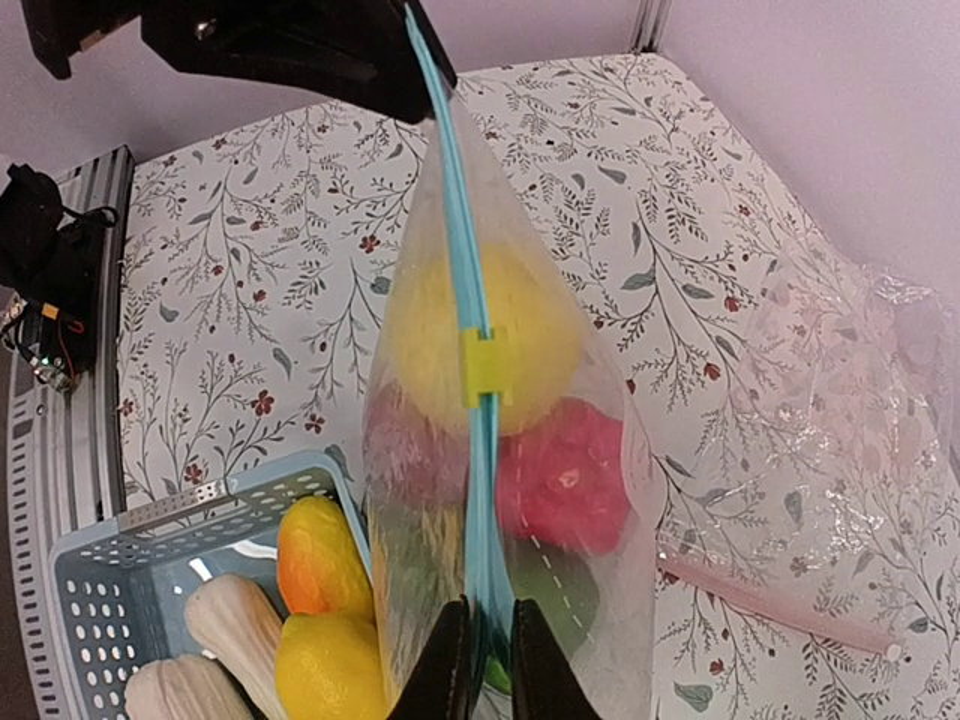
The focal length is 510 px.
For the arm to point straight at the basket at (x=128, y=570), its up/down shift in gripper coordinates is 6.7 inches down.
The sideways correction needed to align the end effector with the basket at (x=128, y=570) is 9.9 inches left.
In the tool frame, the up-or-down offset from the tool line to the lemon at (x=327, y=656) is 4.7 inches down.
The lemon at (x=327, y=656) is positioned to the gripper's left.
